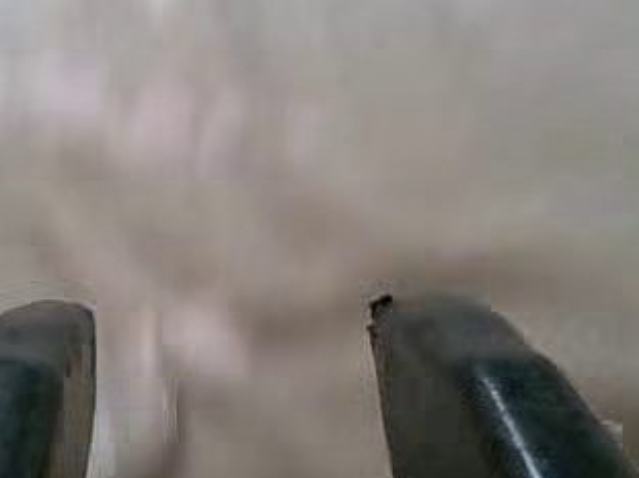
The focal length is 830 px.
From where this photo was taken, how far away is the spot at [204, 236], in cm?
22.7

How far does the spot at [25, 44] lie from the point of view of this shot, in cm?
28.7

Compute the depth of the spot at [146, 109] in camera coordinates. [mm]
260

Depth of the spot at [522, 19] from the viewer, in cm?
25.7

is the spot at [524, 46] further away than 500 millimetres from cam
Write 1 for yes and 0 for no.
0

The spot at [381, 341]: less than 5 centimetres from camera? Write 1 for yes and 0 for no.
0

